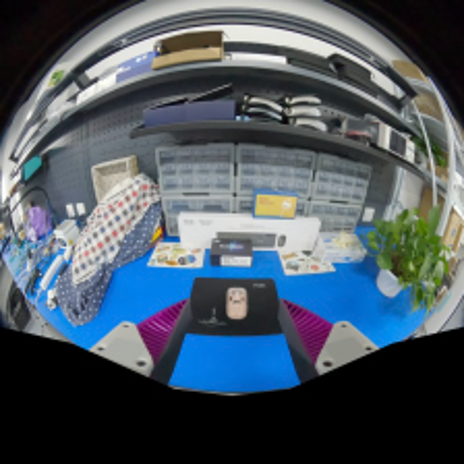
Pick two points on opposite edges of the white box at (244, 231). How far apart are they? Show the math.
True span ≈ 53.9 cm
Edges: (178, 229), (317, 234)
Span in pixels = √((317 − 178)² + (234 − 229)²) = 139 px
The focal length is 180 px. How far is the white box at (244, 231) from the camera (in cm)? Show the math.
Distance = focal length × true span ÷ span in pixels = 180 × 53.9 ÷ 139 = 69.8 cm
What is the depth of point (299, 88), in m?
0.532
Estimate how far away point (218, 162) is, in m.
0.600
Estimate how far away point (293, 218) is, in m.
0.630
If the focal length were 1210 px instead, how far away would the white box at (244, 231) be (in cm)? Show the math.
Distance = focal length × true span ÷ span in pixels = 1210 × 53.9 ÷ 139 = 469.2 cm
